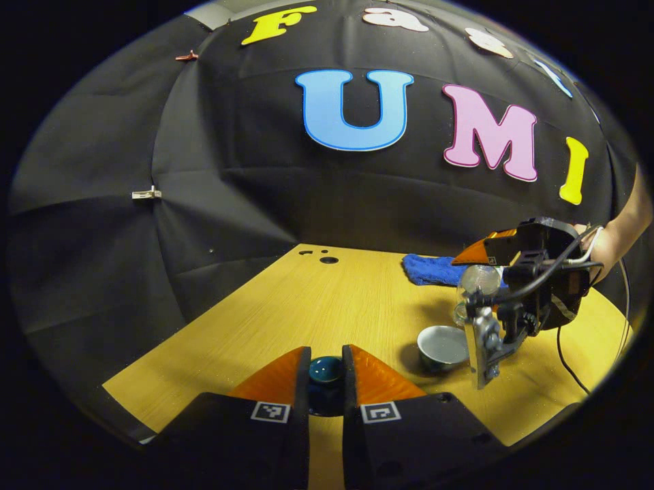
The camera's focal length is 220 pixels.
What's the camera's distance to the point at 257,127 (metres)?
0.551m.
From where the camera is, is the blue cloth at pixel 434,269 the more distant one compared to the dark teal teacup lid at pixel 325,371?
Yep.
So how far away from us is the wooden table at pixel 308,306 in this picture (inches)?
14.8in.
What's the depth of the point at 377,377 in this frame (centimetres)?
9.2cm.
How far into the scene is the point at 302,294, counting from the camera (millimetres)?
423mm.
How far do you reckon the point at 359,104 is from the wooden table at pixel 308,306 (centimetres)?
59.3cm.
